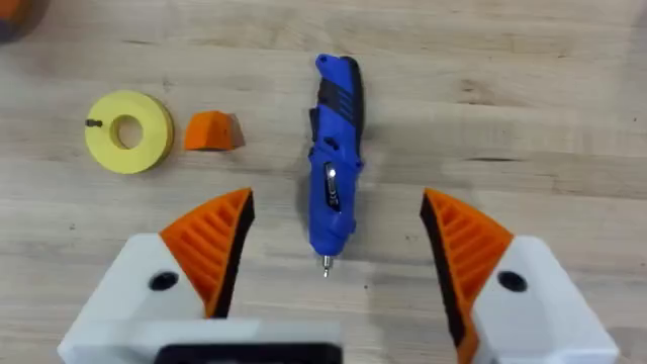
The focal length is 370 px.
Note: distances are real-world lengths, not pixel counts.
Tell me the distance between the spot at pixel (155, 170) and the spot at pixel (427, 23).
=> 0.345 metres.
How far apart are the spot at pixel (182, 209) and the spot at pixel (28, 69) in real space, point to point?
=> 0.233 metres.
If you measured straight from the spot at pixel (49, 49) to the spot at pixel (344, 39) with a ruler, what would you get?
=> 0.330 metres.
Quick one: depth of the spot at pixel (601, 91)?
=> 0.408 metres.
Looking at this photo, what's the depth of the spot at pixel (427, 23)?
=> 0.407 metres.
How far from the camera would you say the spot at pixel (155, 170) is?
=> 0.417 metres.
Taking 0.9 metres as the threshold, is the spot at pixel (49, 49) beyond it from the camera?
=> No.
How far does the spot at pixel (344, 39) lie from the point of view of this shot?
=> 0.409 metres.
